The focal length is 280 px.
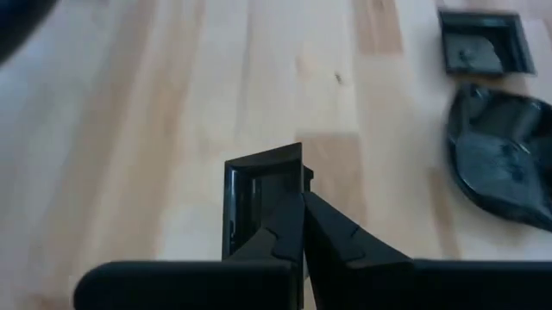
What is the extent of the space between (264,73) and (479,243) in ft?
0.63

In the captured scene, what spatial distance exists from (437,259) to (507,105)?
11.3 centimetres

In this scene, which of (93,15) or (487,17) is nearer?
(487,17)

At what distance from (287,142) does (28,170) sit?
0.19 m

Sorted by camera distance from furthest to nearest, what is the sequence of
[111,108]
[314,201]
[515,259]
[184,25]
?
[184,25] → [111,108] → [515,259] → [314,201]

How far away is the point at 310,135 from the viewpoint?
0.20 meters

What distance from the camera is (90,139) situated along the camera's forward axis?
0.688 feet

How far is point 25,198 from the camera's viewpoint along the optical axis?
7.61 inches

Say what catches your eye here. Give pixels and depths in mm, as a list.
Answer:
- square mini plate (258, 197): 142 mm

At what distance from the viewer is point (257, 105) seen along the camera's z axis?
217mm

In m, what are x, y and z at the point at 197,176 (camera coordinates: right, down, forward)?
(-0.057, 0.013, 0.195)

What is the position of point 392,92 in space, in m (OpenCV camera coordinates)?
(0.089, -0.051, 0.217)

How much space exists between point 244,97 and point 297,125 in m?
0.05

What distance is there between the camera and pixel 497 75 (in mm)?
208

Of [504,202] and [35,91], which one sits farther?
[35,91]

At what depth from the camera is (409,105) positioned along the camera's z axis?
212mm

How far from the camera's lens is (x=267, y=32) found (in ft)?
0.81

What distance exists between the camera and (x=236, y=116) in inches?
8.40
